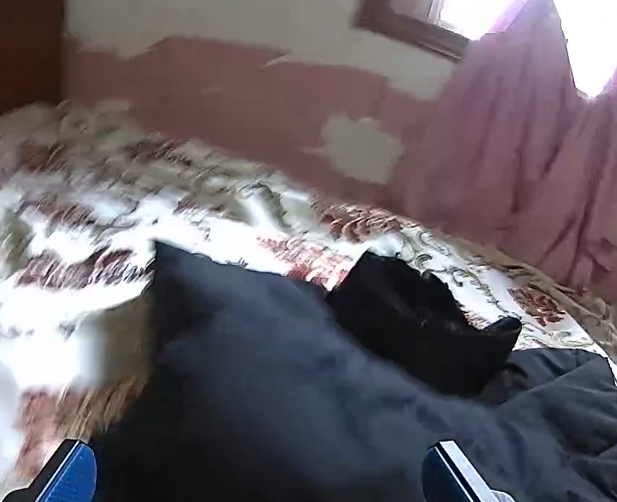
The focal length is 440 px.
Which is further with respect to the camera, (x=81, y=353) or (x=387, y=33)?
(x=387, y=33)

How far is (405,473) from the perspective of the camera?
18.6cm

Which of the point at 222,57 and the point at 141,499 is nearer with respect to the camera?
the point at 141,499

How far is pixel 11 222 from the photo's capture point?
1.927 ft

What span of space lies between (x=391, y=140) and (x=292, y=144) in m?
0.27

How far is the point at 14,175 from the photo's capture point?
773mm

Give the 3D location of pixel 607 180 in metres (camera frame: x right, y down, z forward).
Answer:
(0.813, -0.224, 1.000)

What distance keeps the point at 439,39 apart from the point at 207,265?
3.456 feet

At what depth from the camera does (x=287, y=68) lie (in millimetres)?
1155

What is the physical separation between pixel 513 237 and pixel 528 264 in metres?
0.08

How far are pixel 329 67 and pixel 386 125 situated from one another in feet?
0.71

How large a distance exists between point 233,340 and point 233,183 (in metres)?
0.70

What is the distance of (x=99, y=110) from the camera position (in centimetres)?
125.2

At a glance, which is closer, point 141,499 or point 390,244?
point 141,499

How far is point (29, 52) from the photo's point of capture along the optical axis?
3.292 feet

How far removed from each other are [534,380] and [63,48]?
1.53 metres

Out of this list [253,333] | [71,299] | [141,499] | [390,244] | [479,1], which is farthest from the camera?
[479,1]

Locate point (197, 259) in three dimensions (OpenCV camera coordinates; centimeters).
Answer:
(-7.9, 0.5, 31.1)

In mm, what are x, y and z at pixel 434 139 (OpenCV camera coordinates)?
(333, -300, 1113)

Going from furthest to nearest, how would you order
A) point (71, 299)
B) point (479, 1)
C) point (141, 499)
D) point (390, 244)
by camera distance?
point (479, 1)
point (390, 244)
point (71, 299)
point (141, 499)

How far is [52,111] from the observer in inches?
41.72

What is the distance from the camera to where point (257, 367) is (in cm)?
23.2

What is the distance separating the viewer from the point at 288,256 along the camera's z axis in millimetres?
556
